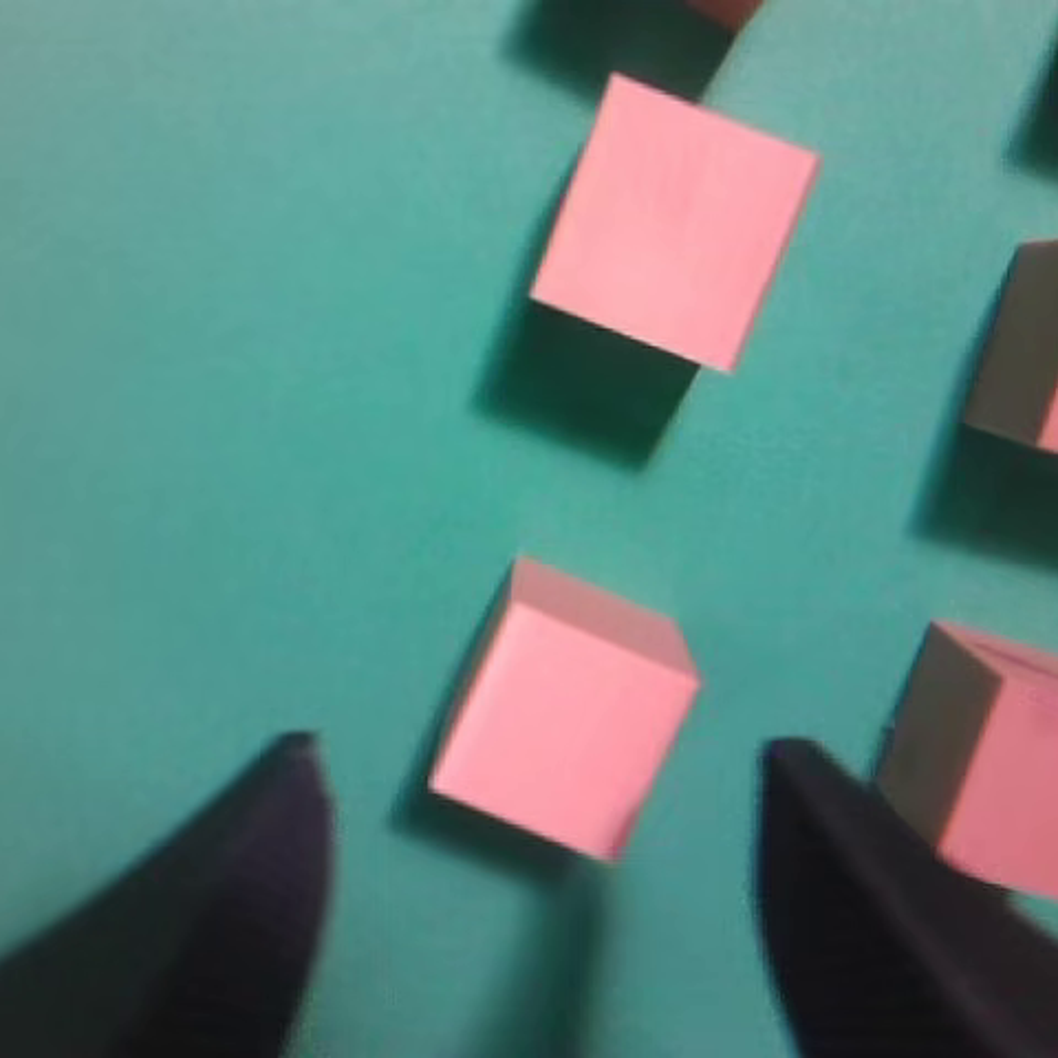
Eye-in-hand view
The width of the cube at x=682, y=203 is 2.8 cm.
